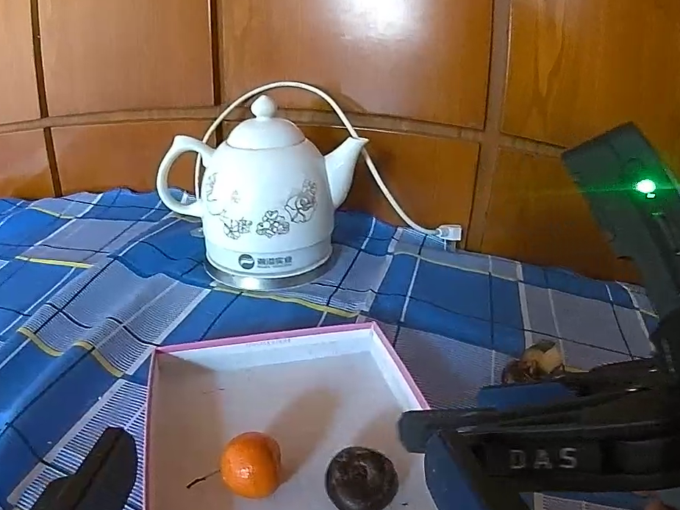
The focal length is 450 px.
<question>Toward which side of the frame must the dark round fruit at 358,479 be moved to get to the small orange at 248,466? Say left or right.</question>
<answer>Left.</answer>
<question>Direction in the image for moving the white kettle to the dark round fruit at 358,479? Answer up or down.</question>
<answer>Down.</answer>
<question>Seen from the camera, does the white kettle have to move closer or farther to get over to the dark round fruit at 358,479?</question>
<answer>Closer.</answer>
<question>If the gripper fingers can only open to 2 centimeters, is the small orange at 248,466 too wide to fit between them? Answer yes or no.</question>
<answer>Yes.</answer>
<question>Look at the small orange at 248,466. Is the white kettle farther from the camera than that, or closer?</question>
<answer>Farther.</answer>
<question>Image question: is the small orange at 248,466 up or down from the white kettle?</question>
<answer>Down.</answer>
